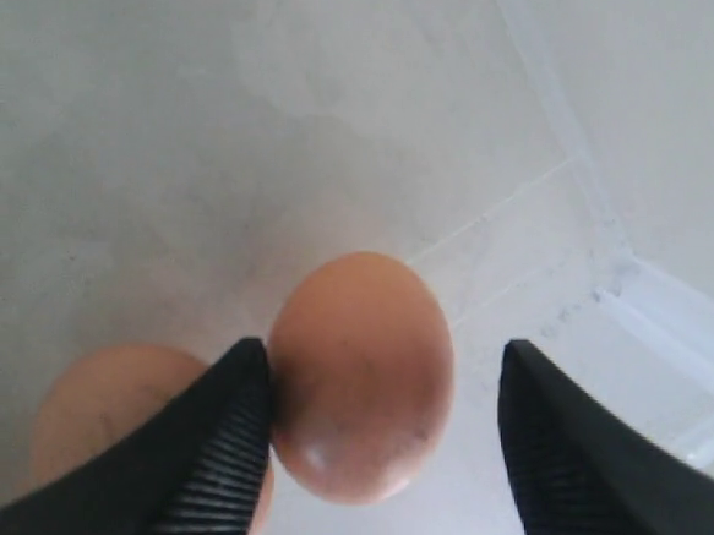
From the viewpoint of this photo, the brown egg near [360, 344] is 12 cm away.
